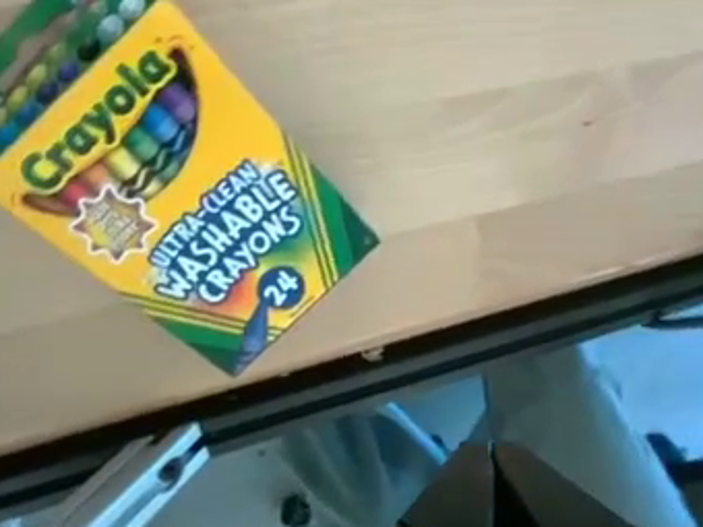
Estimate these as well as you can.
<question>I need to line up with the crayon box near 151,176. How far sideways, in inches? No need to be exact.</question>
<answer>Left 3 in.</answer>
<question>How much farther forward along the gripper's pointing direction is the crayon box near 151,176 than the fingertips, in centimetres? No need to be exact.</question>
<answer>Roughly 11 cm.</answer>
